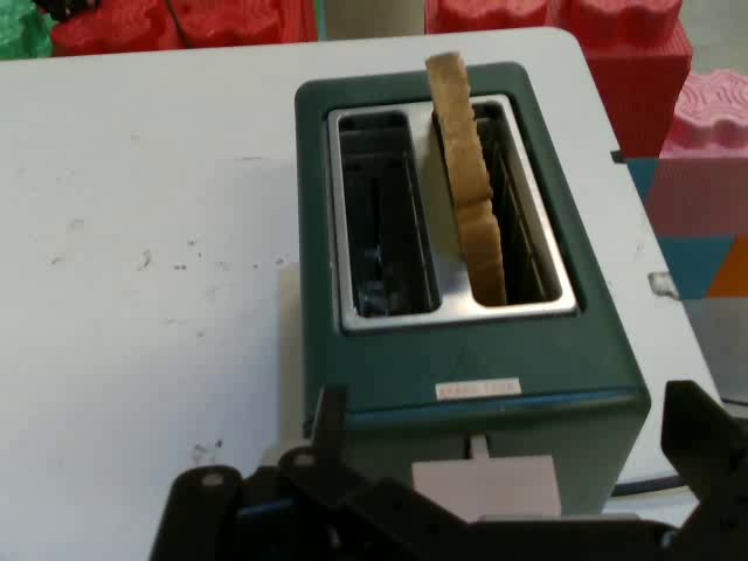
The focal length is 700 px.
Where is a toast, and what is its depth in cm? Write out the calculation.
Location: (468, 199)
Edge pixels: (449, 184), (489, 176)
Span in the image = √((489 − 449)² + (184 − 176)²) = 41 px
Physical span ≈ 1.6 cm
Distance from the camera = focal length × physical span ÷ span in the image = 700 × 1.6 ÷ 41 = 27.3 cm
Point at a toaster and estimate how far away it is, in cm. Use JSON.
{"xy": [608, 361], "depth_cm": 25.6}
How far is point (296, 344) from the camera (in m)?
0.460
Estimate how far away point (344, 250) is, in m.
0.293
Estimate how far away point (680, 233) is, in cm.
101.9
